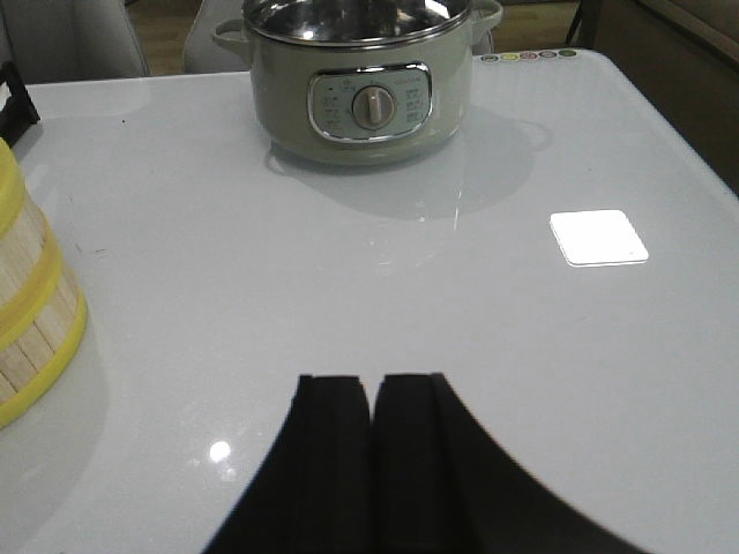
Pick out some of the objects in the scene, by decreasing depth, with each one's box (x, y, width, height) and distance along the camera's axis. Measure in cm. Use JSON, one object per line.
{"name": "brown sofa", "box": [578, 0, 161, 194], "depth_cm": 124.7}
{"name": "gray chair", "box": [0, 0, 149, 83], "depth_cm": 90.7}
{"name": "green electric cooking pot", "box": [212, 0, 290, 165], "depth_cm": 52.8}
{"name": "yellow wooden barrel", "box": [0, 140, 87, 287], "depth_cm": 40.6}
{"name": "black plastic object", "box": [204, 376, 169, 178], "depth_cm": 8.0}

